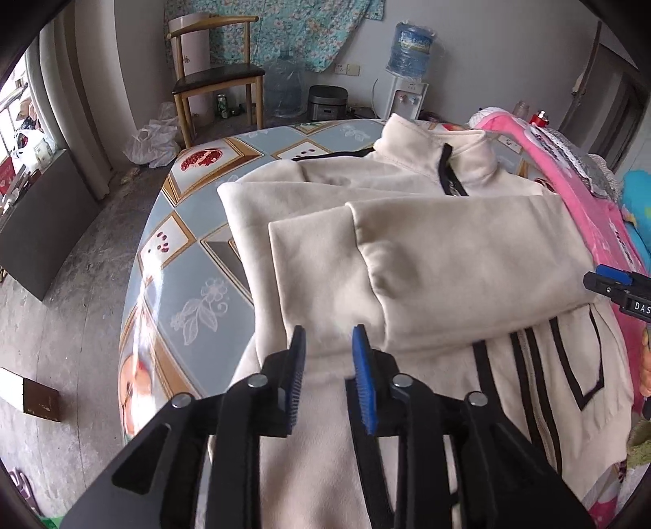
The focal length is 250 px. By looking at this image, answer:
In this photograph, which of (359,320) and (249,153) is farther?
(249,153)

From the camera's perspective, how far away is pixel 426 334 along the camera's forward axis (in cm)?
16.0

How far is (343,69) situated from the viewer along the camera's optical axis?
1.27m

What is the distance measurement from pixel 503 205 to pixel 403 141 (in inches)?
6.00

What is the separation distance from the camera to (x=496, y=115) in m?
0.49

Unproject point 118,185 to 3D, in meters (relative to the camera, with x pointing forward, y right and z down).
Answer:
(0.929, -1.106, -0.473)

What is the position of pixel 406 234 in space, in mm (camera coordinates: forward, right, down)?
(219, 74, -36)

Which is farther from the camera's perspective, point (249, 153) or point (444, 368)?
point (249, 153)

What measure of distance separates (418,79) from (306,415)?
1.78 meters

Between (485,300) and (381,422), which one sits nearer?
(381,422)

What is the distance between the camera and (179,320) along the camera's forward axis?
17.3 centimetres

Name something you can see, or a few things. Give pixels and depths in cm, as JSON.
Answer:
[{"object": "round table", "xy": [191, 261], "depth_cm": 20.2}]

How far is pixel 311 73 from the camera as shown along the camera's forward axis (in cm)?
127.1

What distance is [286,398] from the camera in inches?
2.64

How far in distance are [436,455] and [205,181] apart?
31.9 centimetres

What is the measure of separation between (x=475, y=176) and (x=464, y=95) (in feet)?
6.23

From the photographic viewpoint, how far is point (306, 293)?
17.5 centimetres

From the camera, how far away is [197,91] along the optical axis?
2.359ft
